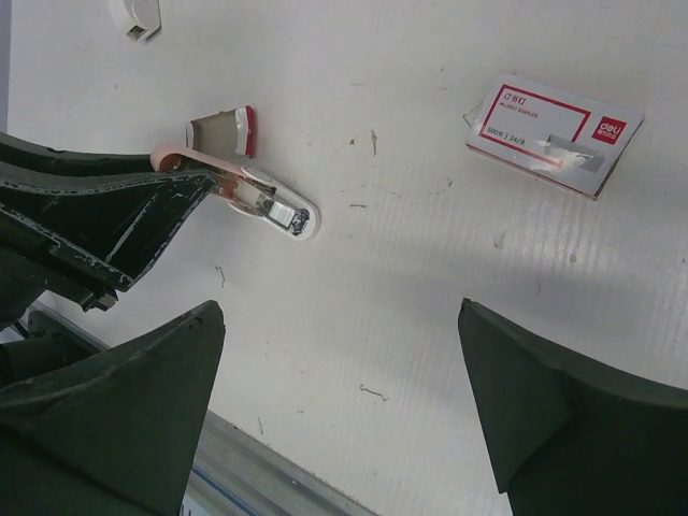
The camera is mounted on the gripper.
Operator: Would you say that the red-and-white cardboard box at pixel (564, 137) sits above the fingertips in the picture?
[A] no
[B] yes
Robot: [B]
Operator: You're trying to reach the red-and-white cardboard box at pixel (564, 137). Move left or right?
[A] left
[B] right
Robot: [B]
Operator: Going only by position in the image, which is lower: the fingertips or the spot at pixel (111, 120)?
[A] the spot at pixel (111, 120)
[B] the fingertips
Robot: [B]
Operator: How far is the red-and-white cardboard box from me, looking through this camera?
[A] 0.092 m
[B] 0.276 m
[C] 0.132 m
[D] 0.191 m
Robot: [D]
